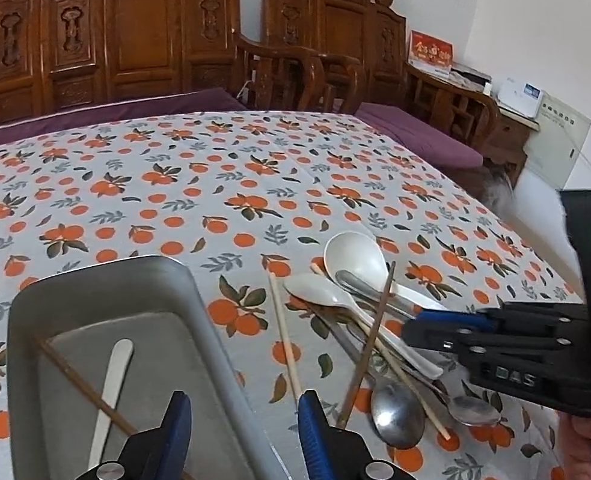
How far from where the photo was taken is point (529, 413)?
0.826 feet

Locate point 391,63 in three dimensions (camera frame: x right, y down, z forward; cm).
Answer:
(46.4, -84.1, 156.9)

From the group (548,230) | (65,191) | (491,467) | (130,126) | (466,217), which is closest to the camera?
(491,467)

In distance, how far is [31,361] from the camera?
0.190m

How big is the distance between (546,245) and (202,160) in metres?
1.811

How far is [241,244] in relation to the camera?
35.7 centimetres

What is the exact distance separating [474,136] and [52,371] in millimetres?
1563

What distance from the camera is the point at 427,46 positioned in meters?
1.611

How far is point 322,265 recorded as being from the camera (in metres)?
0.355

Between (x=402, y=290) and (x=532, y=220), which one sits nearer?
(x=402, y=290)

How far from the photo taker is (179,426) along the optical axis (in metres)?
0.094

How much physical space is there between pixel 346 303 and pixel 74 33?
4.202 ft

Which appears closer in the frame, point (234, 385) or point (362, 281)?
point (234, 385)

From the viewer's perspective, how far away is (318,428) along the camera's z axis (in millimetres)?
96

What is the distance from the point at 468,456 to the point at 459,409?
1.48 inches

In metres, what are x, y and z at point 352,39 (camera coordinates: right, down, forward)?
(0.269, -0.888, 1.449)

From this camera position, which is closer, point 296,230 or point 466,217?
point 296,230

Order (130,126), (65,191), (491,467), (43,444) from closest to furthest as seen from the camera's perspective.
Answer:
(43,444)
(491,467)
(65,191)
(130,126)

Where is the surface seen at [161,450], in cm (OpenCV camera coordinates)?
(-3.4, 5.3, 7.9)

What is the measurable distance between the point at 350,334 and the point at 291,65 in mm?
879

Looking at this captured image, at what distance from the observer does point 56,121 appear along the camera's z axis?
925mm

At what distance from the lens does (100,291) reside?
23.0 centimetres

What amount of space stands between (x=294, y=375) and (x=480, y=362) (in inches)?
5.04
